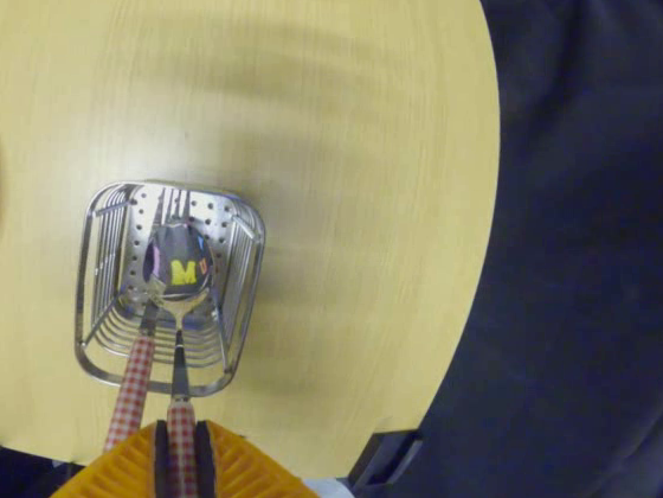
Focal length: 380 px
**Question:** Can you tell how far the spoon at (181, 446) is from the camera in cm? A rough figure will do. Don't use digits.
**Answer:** Eleven centimetres.

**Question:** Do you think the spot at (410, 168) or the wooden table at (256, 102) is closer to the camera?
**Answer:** The wooden table at (256, 102).

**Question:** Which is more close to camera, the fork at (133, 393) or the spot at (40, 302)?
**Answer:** The fork at (133, 393).

